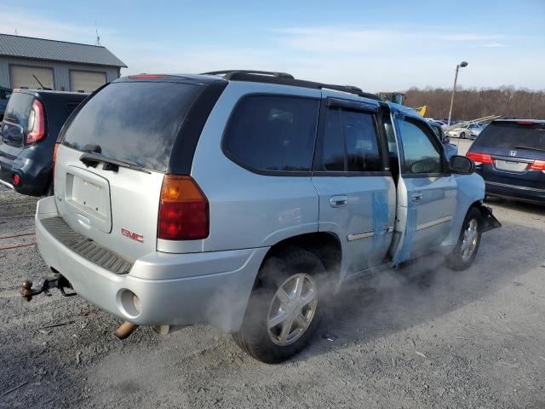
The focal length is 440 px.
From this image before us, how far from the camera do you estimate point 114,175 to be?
249 cm

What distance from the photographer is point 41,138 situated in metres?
5.35

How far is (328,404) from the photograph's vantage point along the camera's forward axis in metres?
2.54

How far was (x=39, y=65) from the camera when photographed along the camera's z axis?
3203 cm

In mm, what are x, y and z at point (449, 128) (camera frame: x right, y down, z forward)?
(13336, -5752, 32844)

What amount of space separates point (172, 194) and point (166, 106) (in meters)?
0.58

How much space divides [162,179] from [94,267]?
677mm

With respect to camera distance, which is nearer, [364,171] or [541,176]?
[364,171]

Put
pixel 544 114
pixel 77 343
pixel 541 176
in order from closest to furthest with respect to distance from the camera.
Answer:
pixel 77 343 < pixel 541 176 < pixel 544 114

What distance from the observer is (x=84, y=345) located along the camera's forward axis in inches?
116

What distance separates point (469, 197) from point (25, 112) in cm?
548

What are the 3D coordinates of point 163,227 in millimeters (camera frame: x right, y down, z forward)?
(-561, 120, 2232)

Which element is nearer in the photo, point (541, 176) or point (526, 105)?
point (541, 176)

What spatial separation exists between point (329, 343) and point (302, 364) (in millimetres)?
359

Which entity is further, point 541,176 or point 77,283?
point 541,176

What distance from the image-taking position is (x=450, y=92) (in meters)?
76.8

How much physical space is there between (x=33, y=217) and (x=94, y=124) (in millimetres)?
3532

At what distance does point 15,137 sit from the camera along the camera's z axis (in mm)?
5629

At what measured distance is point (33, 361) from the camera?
2.74 meters

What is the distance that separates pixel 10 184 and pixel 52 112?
3.41 ft

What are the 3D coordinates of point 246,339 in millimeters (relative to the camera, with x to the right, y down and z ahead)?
(-160, 832, 2684)

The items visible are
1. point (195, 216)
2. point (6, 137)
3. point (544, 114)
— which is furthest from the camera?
point (544, 114)

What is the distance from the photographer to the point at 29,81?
32312 mm
